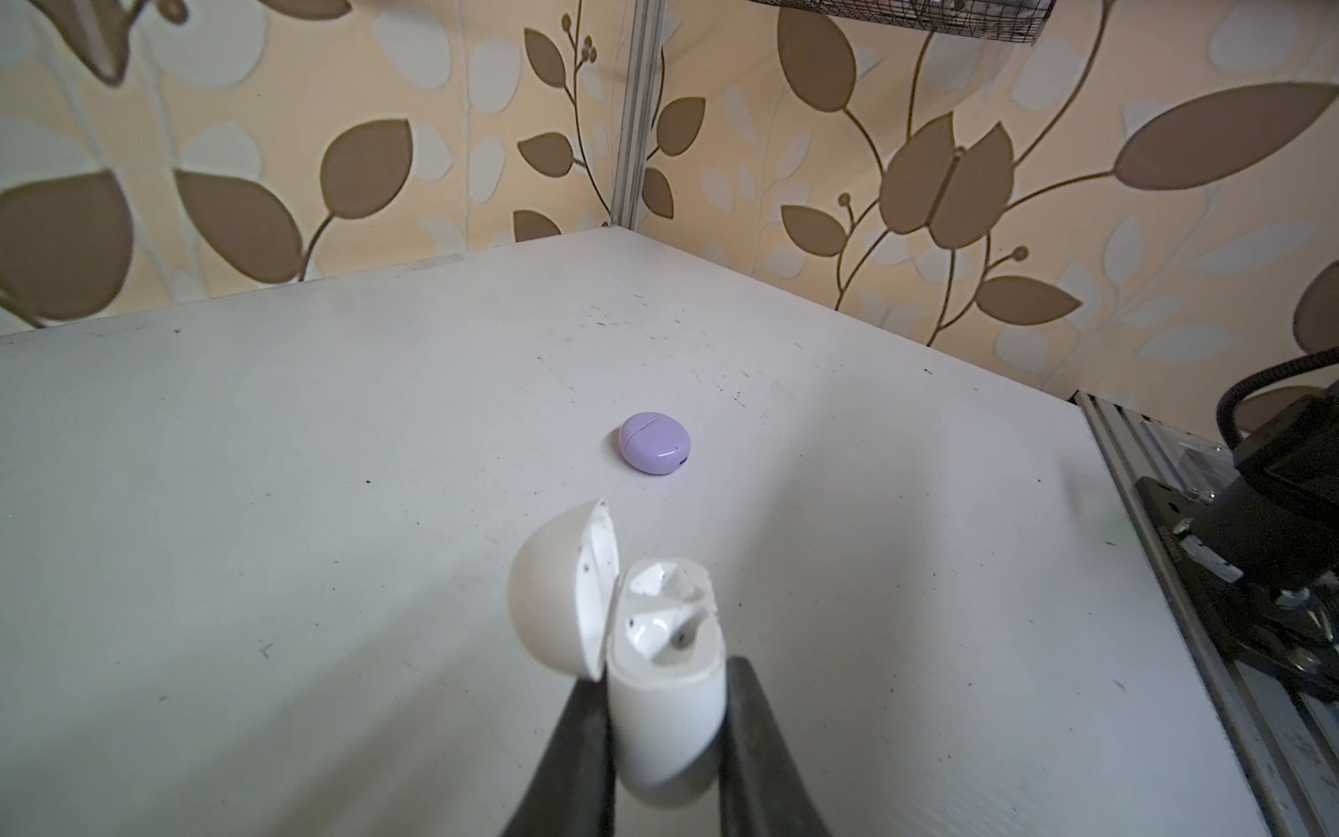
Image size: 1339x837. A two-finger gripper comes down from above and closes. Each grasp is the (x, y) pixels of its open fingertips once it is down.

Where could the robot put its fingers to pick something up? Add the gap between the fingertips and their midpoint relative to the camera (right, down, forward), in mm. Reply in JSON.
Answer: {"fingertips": [[604, 440], [701, 464]], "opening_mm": 69, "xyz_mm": [-12, 23, 324]}

